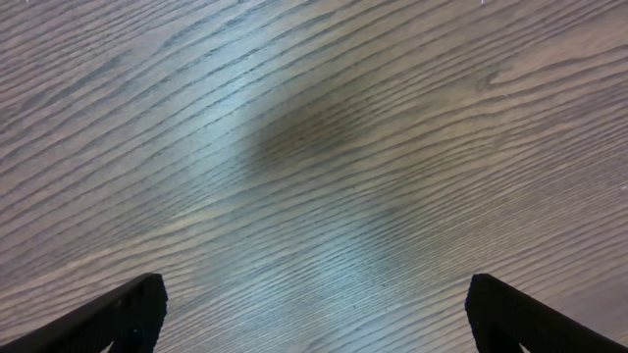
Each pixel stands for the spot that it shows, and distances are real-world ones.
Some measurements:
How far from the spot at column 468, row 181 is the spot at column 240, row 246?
Approximately 0.198 m.
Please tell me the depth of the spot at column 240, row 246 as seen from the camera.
Approximately 0.263 m.
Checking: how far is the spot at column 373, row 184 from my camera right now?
Approximately 0.259 m.
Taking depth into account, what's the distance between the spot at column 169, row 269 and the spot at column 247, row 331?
Approximately 0.092 m.
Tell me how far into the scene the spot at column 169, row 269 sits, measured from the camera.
Approximately 0.263 m.
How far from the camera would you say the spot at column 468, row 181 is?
Approximately 0.266 m.
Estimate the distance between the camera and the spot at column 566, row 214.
Approximately 0.285 m.
